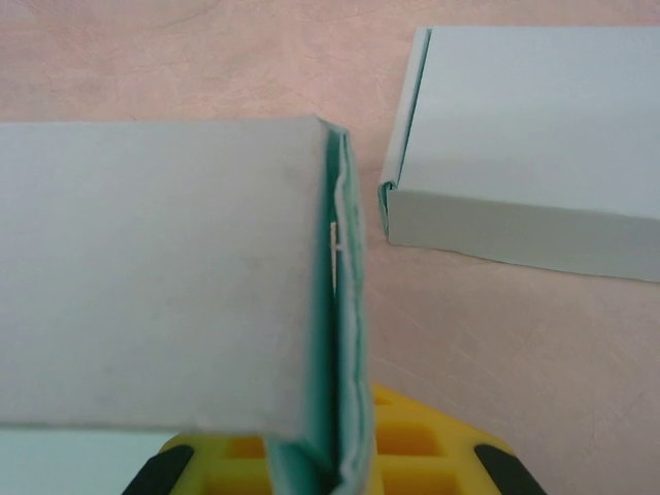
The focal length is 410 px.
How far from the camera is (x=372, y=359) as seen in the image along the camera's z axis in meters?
0.166

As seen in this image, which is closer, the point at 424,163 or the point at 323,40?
the point at 424,163

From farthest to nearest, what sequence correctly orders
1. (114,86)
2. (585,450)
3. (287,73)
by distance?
(114,86) → (287,73) → (585,450)

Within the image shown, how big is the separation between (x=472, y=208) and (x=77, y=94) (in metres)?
0.289

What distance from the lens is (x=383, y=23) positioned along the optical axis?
0.273 m

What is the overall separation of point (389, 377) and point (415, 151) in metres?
0.091

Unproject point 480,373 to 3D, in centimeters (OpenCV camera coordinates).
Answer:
(6.0, 4.8, 15.6)

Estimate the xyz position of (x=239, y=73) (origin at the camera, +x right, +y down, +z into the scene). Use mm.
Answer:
(-57, -118, 271)

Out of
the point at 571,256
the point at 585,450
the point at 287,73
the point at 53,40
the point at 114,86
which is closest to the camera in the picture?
the point at 585,450

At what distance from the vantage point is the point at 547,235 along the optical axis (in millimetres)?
154

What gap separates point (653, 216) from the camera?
0.133m

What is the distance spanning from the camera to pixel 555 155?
15.1cm

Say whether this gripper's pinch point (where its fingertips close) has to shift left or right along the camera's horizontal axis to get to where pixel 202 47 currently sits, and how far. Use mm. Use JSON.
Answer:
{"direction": "left", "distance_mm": 91}

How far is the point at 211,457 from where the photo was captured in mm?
60

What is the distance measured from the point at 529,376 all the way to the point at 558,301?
0.034 m

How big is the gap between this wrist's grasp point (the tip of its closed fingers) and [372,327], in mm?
82

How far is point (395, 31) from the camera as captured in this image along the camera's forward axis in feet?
0.875

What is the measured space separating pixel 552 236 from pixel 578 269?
0.086ft

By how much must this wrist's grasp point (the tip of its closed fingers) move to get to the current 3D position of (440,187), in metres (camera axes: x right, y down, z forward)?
(0.042, -0.058, 0.060)

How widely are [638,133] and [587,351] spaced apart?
84 mm

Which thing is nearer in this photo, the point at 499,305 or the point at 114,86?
the point at 499,305

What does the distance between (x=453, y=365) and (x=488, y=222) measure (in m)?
0.058

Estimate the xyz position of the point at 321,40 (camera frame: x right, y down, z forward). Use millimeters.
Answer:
(-3, -142, 275)

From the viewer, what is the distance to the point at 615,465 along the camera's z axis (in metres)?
0.136

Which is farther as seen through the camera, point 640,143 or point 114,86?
point 114,86

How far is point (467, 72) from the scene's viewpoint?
17.9cm

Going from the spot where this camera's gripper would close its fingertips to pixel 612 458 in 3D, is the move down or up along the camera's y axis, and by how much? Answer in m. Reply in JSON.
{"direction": "down", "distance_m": 0.036}
